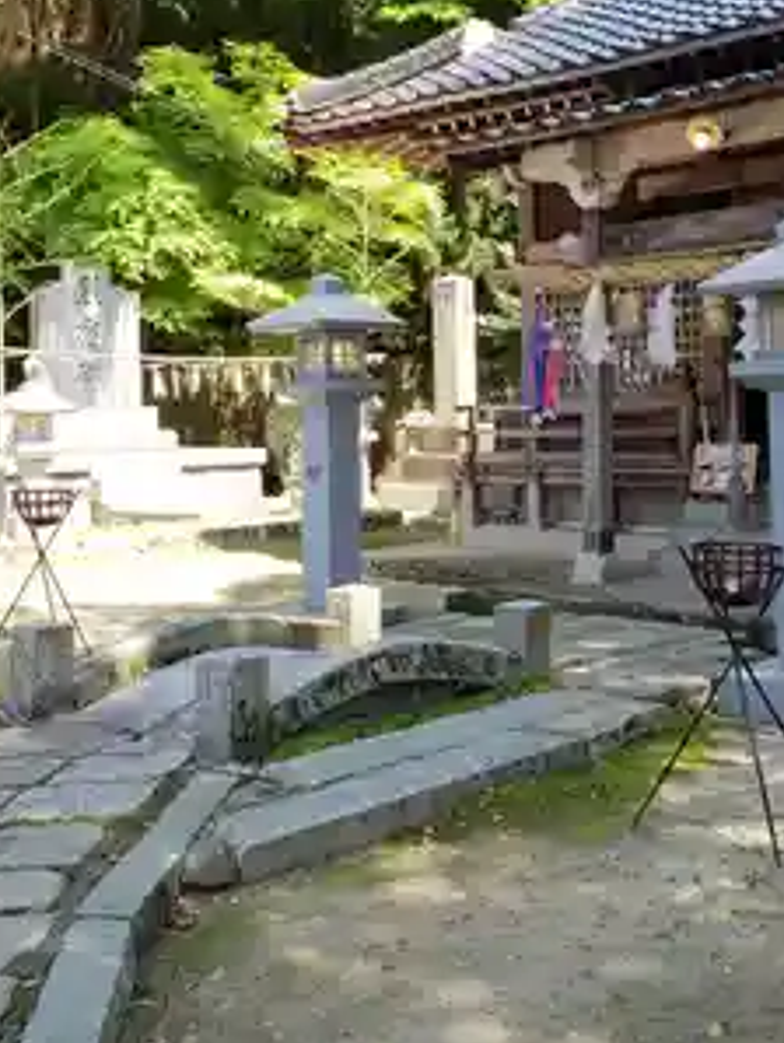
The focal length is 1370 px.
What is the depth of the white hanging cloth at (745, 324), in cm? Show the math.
Endpoints: (746, 297), (744, 359)
Real size: about 35.7 cm
Size in pixels = sqrt((746 - 744)^2 + (359 - 297)^2) = 62 px
Depth = focal length * real size / size in pixels = 1370 * 35.7 / 62 = 788.9 cm
